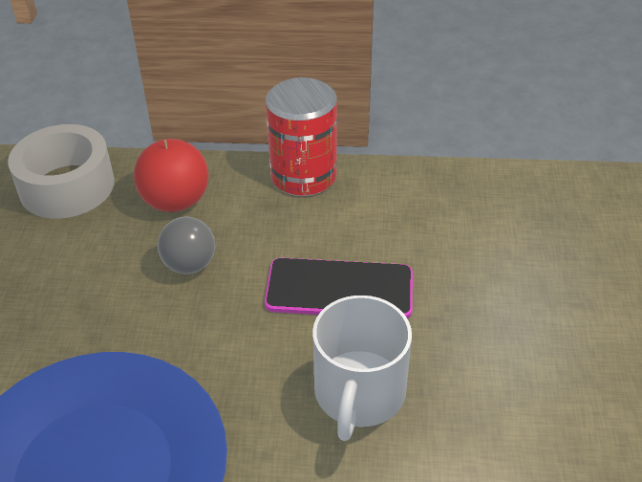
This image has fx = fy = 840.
What's the depth of the mug at (360, 346) in this frame? Answer: 755 mm
What's the depth to the point at (92, 384)? Answer: 727 mm
I want to know how far the phone at (333, 283) is from the camera. Answer: 814 mm
Which one is closer up, the point at (308, 200) or the point at (333, 433)? Answer: The point at (333, 433)
what depth is the point at (184, 81) at Answer: 2283 mm
Camera-to-point at (207, 397) range? Answer: 708 mm
